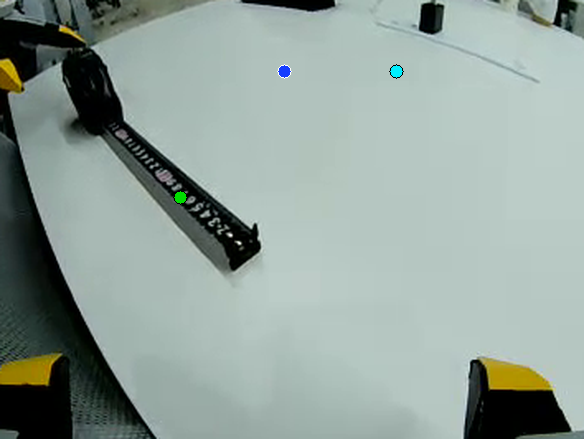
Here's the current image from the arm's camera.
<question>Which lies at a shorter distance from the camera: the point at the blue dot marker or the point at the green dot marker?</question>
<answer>The point at the green dot marker</answer>
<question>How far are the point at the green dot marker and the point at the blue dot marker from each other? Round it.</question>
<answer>23 cm</answer>
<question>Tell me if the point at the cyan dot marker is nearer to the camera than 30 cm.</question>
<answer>No</answer>
